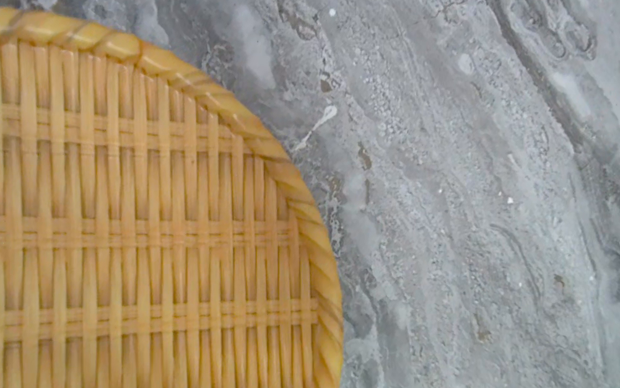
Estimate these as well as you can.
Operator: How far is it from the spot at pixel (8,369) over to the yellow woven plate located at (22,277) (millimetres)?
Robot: about 26 mm
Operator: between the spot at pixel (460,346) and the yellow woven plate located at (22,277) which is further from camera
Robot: the spot at pixel (460,346)
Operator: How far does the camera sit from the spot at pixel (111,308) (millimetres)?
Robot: about 134 mm
